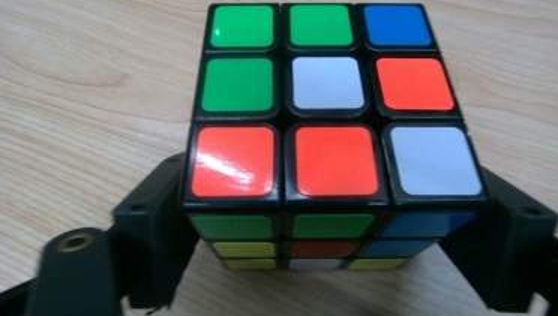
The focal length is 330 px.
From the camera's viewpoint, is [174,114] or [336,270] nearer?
[336,270]

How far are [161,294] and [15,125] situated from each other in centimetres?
11.4

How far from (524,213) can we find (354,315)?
58mm

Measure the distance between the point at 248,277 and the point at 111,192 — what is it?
0.192 feet

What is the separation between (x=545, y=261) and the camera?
6.0 cm

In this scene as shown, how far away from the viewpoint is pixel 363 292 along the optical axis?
10.1 centimetres

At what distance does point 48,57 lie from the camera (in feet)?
0.493

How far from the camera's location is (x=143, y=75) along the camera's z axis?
14.5 centimetres

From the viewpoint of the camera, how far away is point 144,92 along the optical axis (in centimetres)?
14.0

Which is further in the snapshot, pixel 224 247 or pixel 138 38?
pixel 138 38

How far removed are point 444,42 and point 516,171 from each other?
0.070 meters

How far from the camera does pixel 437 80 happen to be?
6.5 centimetres

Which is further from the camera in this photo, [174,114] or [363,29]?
[174,114]

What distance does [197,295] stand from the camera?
0.330ft

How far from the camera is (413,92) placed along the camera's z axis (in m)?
0.063

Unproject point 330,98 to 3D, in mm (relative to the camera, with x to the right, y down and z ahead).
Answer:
(10, -12, 63)

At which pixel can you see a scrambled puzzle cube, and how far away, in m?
(323, 128), 0.060 m

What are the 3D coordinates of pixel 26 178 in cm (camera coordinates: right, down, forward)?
(-9.4, 0.8, 12.0)
